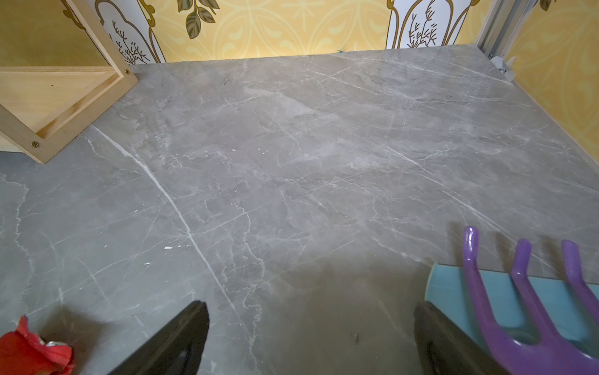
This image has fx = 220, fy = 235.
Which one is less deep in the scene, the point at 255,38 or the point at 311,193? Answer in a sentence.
Of the point at 255,38 and the point at 311,193, nearest the camera position is the point at 311,193.

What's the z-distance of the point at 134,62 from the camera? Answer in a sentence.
The point at 134,62 appears at a camera distance of 46.1 cm.

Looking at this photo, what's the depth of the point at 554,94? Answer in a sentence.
Along the camera's viewing axis, the point at 554,94 is 27.0 cm out.

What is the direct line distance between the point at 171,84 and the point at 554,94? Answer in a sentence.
The Euclidean distance from the point at 171,84 to the point at 554,94 measures 55.0 cm.

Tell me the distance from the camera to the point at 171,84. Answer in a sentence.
From the look of it, the point at 171,84 is 37.1 cm from the camera.

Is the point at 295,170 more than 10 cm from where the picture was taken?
yes

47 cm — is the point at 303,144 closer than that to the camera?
yes

